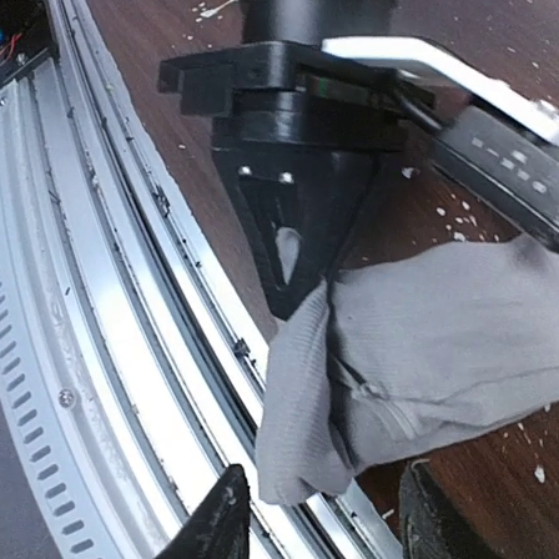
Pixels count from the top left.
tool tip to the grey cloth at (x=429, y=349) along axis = 69 mm
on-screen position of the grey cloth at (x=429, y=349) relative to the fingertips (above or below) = above
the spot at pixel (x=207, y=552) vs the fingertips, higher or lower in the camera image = lower
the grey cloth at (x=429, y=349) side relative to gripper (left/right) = right
